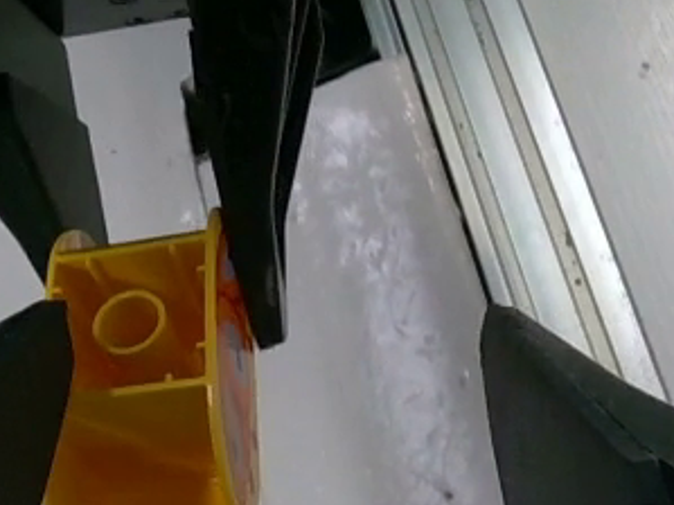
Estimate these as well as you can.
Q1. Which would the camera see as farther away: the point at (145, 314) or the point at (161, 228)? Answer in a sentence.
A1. Comparing the point at (161, 228) and the point at (145, 314), the more distant object is the point at (161, 228).

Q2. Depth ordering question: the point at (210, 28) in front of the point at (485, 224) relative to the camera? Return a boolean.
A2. true

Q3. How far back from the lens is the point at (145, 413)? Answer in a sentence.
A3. In this image, the depth of the point at (145, 413) is roughly 149 millimeters.

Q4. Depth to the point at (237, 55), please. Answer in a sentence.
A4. From where the picture was taken, the point at (237, 55) is about 154 millimeters away.

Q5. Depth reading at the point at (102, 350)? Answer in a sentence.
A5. The picture puts the point at (102, 350) at a depth of 158 millimeters.

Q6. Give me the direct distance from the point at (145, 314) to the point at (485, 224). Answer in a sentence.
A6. The point at (145, 314) and the point at (485, 224) are 326 millimeters apart.

